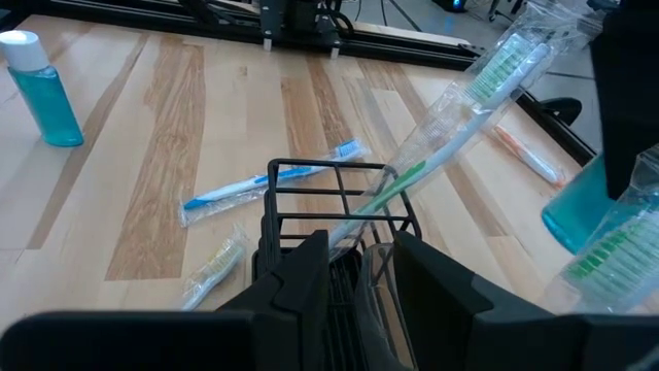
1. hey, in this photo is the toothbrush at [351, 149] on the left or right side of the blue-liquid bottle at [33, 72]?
Right.
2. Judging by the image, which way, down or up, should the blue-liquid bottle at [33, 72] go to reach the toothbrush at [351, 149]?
Down.
